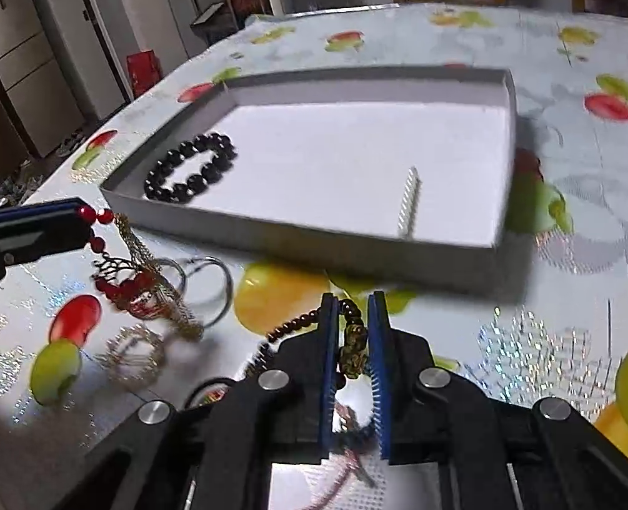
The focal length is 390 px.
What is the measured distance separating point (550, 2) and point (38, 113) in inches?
144.77

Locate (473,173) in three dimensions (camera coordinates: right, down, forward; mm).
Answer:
(104, -53, 233)

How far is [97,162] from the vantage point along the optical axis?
410mm

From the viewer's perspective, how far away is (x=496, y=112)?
271 mm

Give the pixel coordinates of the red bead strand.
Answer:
[122, 277]

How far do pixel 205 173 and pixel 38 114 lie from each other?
346.9cm

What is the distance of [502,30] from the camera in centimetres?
41.2

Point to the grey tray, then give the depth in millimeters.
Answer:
(328, 243), 192 millimeters

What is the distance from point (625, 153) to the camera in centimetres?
21.0

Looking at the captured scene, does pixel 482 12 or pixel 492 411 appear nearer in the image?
pixel 492 411

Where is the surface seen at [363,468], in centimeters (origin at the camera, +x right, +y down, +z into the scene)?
(1.8, 8.7, 13.8)

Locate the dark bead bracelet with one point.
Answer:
[350,343]

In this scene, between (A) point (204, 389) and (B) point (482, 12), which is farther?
(B) point (482, 12)

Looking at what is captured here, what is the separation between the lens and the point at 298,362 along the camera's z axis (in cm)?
9.2

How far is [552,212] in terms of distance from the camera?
19.7cm

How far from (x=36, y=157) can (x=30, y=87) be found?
63.7 cm

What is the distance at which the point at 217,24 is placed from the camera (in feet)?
7.330

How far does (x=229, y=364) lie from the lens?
0.614 feet

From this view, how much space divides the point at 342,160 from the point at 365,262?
11.2cm

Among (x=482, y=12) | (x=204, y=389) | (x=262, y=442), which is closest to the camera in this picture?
(x=262, y=442)
